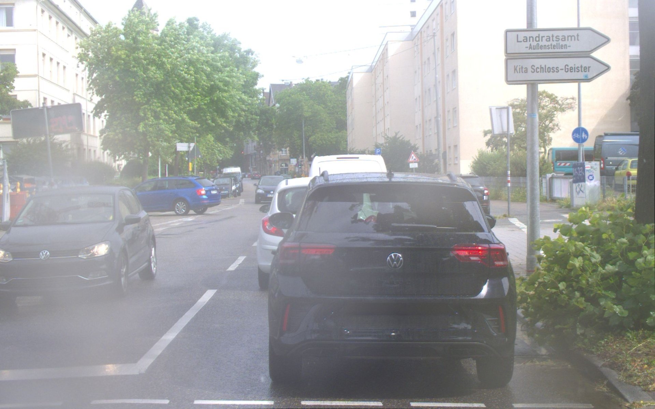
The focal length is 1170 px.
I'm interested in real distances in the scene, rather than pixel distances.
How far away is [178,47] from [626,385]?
2312 inches

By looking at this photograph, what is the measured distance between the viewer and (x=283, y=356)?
26.1 ft

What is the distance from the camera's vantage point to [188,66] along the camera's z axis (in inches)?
2500

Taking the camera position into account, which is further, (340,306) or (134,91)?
(134,91)

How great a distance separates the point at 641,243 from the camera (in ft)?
32.1

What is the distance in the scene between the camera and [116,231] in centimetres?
1484

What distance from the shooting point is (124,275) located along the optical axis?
1489 centimetres

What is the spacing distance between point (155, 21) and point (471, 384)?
59.9 meters

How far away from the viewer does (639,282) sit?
31.7 feet

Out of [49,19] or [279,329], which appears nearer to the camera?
[279,329]

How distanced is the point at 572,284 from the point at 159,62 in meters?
57.7

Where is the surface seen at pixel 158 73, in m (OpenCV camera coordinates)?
(-9.21, -6.94, 64.48)

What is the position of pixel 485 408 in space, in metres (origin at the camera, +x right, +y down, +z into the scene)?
(1.08, 1.39, 7.87)

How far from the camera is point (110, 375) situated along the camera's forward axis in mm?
8976

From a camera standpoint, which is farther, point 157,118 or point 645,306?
point 157,118

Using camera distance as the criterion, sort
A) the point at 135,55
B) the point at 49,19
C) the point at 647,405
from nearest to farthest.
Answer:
the point at 647,405 < the point at 135,55 < the point at 49,19

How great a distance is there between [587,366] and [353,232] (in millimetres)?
2622

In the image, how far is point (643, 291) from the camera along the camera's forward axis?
31.1 feet

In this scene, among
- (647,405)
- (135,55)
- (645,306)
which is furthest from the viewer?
(135,55)

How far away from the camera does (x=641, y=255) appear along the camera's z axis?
9.79 m

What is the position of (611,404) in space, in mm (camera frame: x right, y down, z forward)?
(2317, 1645, 9470)

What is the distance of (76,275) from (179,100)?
5016 cm

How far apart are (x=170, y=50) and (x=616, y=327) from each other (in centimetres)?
5727
